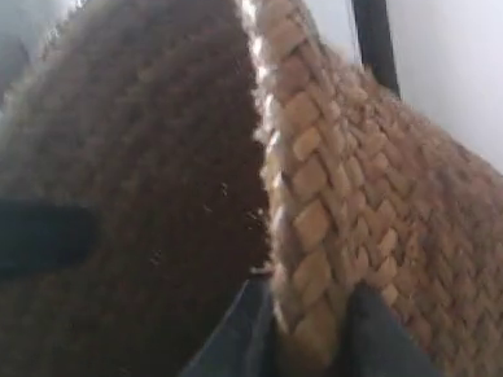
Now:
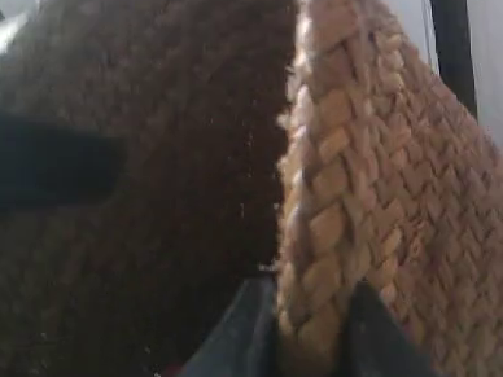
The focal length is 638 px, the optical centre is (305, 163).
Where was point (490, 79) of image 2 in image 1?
hidden
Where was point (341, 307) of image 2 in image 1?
on the gripper
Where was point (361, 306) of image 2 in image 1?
on the gripper
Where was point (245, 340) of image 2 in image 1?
on the gripper
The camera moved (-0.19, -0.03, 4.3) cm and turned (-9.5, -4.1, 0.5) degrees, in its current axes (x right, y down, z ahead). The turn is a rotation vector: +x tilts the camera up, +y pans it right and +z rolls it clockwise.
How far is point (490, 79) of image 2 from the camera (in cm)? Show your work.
In image 1: hidden, so can't triangulate
Estimated depth ≈ 80.7 cm
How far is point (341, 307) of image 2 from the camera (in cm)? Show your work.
In image 1: it moves with the camera, so can't triangulate
Estimated depth ≈ 10.2 cm
